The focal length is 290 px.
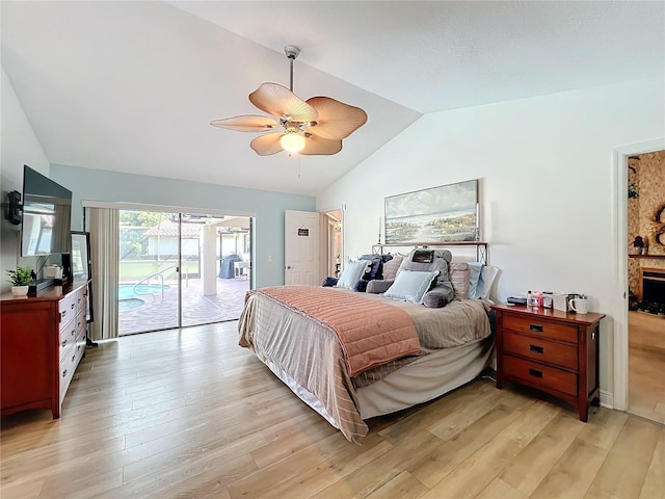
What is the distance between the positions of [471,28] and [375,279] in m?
2.78

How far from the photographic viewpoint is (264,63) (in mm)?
2617

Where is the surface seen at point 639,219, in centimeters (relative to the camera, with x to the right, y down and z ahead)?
(601, -58, 561)

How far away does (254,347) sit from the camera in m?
3.39

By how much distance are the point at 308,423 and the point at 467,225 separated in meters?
2.72

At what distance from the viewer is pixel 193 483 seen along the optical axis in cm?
161

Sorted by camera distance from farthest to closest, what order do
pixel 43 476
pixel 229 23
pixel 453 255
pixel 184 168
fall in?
1. pixel 184 168
2. pixel 453 255
3. pixel 229 23
4. pixel 43 476

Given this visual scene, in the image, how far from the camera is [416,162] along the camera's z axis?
4074 millimetres

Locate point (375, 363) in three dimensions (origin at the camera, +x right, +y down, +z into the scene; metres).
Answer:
(0.29, 0.78, 1.96)

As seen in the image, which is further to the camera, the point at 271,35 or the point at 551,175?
the point at 551,175

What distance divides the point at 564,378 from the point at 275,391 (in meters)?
2.43

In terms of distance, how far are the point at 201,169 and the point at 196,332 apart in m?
2.56

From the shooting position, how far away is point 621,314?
2365 mm

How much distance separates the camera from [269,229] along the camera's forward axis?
570 centimetres

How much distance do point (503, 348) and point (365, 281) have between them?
5.59 feet

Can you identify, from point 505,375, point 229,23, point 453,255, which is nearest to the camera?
point 229,23

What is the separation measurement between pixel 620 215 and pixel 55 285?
5217 millimetres

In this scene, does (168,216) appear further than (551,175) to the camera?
Yes

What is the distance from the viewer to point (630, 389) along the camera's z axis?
2.63 m

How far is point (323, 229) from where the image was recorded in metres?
6.34

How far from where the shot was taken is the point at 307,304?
102 inches

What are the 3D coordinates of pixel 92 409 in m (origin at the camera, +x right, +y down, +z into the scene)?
(-1.96, 1.31, 2.35)

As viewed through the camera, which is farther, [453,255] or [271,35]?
[453,255]
